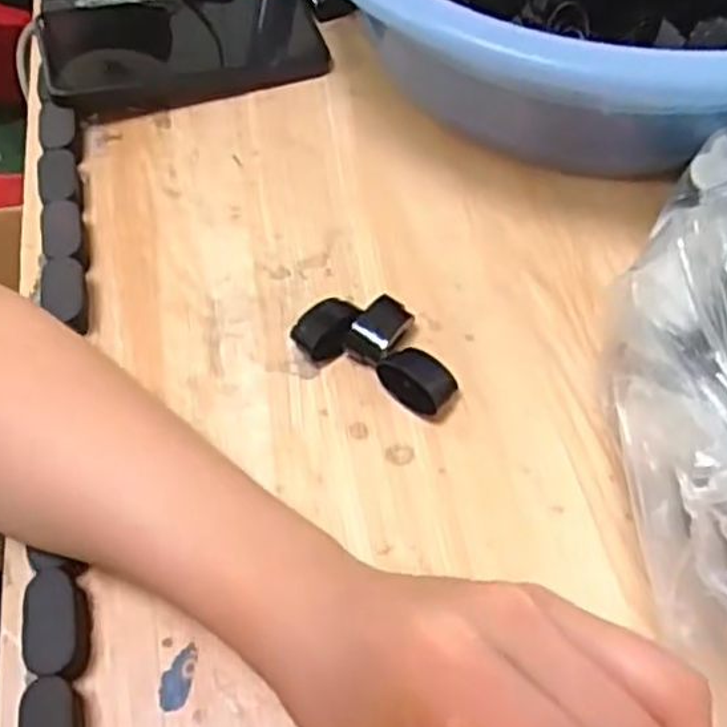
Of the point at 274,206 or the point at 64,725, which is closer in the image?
the point at 64,725

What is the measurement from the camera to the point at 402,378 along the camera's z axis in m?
0.359

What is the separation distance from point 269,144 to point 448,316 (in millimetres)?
151

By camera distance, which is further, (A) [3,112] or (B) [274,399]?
(A) [3,112]

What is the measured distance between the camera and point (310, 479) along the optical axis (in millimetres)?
343

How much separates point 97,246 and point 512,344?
211mm

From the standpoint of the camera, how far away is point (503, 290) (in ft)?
1.322

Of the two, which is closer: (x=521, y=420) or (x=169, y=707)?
(x=169, y=707)

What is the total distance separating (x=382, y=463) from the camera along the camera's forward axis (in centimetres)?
35.1

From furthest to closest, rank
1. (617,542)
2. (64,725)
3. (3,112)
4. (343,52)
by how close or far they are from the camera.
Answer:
(3,112), (343,52), (617,542), (64,725)

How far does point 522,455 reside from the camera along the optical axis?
355 mm

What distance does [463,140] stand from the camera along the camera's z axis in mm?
456

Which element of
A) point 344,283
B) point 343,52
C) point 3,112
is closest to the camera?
point 344,283

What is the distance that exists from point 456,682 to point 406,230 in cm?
27.4

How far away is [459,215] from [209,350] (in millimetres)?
150

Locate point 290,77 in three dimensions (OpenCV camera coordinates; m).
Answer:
(-0.044, -0.172, 0.481)

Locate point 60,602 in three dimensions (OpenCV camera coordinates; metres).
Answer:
(-0.111, 0.087, 0.298)

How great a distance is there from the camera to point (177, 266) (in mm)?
400

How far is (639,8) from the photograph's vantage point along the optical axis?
0.427 meters

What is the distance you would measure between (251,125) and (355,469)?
0.725ft

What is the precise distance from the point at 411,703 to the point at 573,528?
0.535 ft

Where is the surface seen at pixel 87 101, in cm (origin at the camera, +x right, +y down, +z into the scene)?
(-15.5, -14.6, 44.2)

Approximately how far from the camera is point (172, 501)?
26.2 centimetres
